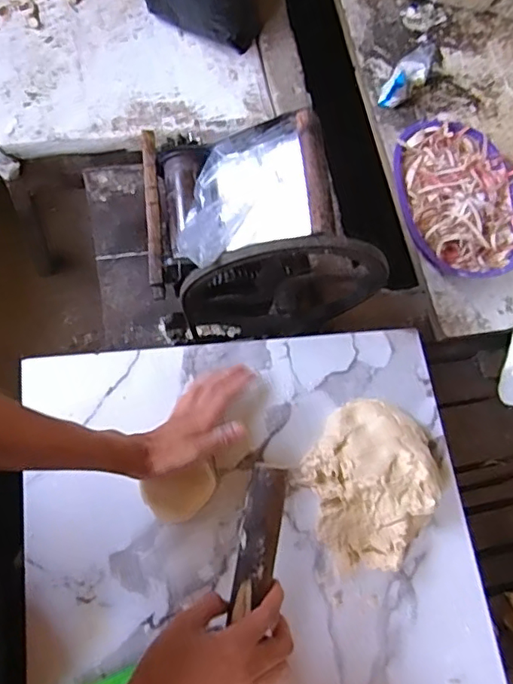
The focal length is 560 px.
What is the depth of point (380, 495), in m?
0.610
